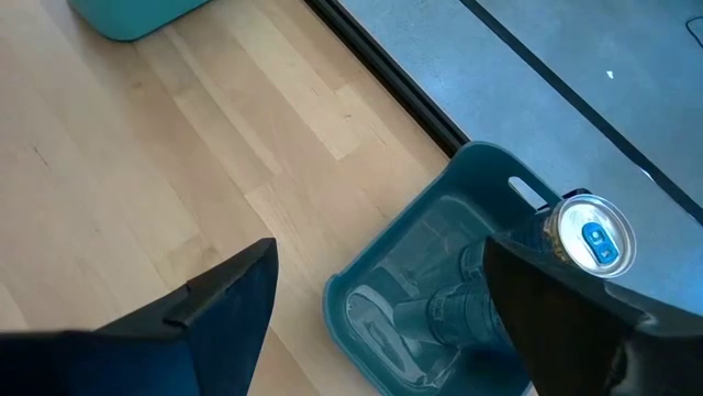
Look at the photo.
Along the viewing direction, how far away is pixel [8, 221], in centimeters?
29.5 cm, roughly.
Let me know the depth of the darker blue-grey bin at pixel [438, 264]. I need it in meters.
0.334 m or so.
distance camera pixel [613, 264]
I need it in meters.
Looks like 0.207 m.
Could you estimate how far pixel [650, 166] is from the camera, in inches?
60.6 in, roughly.
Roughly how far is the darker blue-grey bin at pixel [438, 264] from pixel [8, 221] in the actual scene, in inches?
It comes to 14.7 in.
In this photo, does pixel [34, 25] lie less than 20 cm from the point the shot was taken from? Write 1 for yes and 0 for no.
0
